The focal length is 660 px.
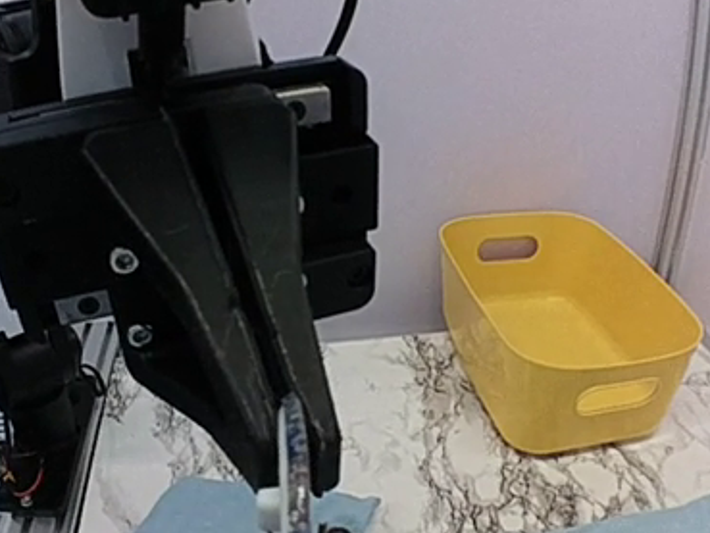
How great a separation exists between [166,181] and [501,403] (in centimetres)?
52.4

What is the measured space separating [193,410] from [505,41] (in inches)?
26.51

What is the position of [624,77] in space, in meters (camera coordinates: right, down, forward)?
(0.340, -0.228, 0.759)

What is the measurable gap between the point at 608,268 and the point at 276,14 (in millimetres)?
478

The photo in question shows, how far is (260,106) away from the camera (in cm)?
14.1

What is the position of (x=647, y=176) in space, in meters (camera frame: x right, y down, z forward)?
(0.395, -0.116, 0.830)

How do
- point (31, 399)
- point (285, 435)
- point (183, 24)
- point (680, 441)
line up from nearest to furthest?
point (285, 435) → point (183, 24) → point (31, 399) → point (680, 441)

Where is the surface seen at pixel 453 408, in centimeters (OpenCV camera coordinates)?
(10.1, 14.4, 66.3)

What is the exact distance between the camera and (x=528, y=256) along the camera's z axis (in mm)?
827

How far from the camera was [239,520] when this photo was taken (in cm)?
52.0

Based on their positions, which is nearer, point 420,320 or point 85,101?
point 85,101

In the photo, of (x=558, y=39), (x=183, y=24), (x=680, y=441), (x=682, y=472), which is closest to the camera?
(x=183, y=24)

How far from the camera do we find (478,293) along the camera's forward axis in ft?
2.69

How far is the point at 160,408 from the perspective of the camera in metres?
0.65

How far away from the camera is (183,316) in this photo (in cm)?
11.4

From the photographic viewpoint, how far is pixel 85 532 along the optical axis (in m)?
0.50

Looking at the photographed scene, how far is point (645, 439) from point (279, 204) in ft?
1.98

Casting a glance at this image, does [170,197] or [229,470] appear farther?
[229,470]

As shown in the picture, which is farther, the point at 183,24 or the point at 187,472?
the point at 187,472

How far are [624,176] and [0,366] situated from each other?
2.477ft

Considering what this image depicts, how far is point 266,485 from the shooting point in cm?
10.2

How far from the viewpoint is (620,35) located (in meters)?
0.73

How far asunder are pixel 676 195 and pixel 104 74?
0.84 metres
